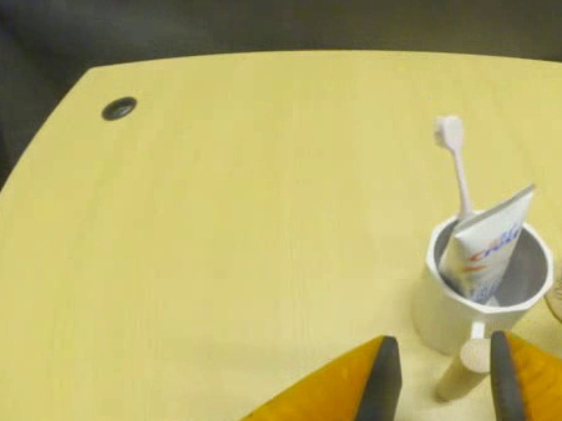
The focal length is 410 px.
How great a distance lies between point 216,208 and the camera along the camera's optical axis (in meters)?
0.366

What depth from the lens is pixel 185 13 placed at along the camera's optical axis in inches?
24.31

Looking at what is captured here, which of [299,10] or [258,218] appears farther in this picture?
[299,10]

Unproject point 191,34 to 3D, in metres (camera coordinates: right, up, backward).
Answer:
(-0.192, 0.339, -0.647)

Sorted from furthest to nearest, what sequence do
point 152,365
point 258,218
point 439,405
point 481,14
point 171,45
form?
point 171,45
point 481,14
point 258,218
point 152,365
point 439,405

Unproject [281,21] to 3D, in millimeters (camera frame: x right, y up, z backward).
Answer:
(-26, 352, -607)

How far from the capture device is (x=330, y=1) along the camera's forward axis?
1.862 ft

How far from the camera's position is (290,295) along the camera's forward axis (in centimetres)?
29.5

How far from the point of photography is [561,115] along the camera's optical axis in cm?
41.0

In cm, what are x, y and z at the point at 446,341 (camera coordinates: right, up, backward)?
(9.6, -9.7, -22.2)

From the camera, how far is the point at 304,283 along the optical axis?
301mm

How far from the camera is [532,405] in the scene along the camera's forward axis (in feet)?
0.266

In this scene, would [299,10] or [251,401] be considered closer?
[251,401]

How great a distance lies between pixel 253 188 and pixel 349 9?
1.362 ft

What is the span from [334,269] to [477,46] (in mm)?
546

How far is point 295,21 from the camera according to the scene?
0.604 metres

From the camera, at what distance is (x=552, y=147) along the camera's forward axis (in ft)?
1.194

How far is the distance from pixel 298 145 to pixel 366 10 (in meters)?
0.344

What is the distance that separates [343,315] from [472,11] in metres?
0.588

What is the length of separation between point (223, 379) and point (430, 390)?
0.140m

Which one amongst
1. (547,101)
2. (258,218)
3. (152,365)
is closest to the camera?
(152,365)

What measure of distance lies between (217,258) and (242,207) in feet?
0.203

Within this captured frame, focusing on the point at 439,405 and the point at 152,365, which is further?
the point at 152,365
